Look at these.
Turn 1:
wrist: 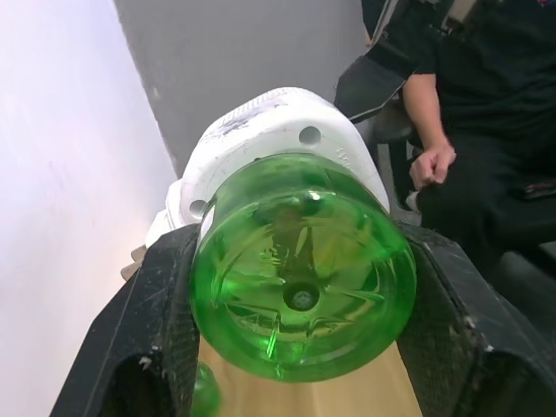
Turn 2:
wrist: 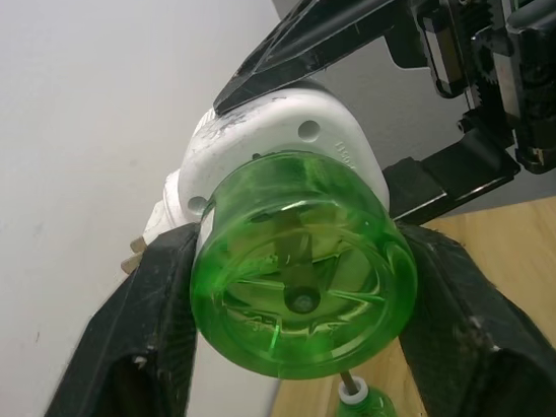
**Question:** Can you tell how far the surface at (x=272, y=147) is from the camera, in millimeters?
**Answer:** 99 mm

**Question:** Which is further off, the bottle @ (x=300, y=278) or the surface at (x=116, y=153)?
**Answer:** the surface at (x=116, y=153)

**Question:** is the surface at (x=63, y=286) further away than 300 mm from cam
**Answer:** nope

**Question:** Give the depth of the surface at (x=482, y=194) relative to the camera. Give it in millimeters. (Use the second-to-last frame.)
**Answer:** 872 mm

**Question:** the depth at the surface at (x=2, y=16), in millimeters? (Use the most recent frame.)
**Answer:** 230 mm

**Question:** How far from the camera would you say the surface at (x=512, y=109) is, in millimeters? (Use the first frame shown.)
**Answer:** 901 mm

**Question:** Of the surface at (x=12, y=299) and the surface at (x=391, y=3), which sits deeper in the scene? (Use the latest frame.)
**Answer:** the surface at (x=12, y=299)

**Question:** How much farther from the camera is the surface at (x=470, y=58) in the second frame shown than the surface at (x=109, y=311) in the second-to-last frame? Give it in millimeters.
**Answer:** 46 mm

